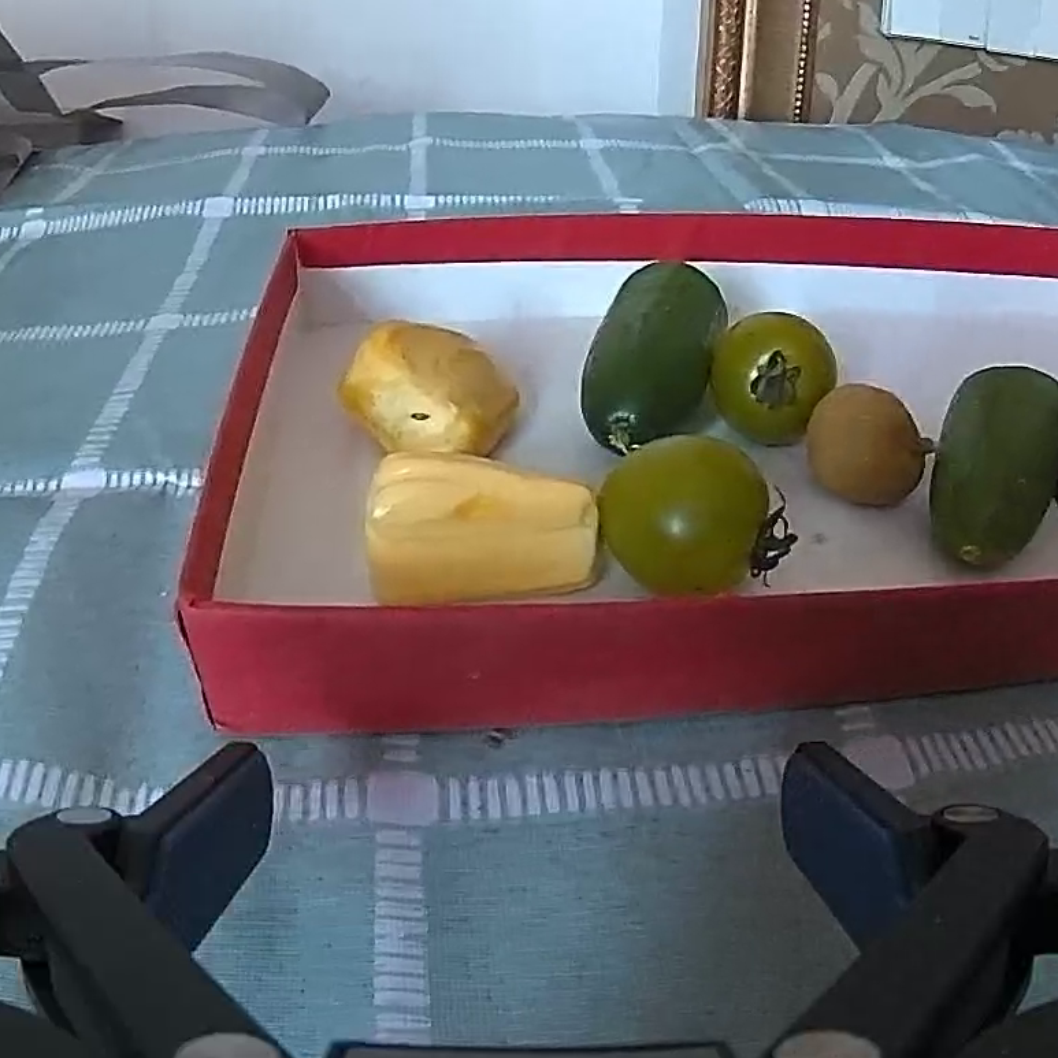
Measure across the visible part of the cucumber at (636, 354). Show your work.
Real size ≈ 3.2 cm
Opposite edges: (591, 343), (709, 373)
Size in the image = √((709 - 591)² + (373 - 343)²) = 122 px
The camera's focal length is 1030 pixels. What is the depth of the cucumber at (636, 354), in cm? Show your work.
Distance = focal length × real size / size in the image = 1030 × 3.2 / 122 = 27.0 cm
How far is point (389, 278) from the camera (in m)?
0.33
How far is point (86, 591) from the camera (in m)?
0.22
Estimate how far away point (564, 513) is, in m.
0.21
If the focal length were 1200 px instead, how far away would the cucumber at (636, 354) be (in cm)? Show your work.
Distance = focal length × real size / size in the image = 1200 × 3.2 / 122 = 31.5 cm
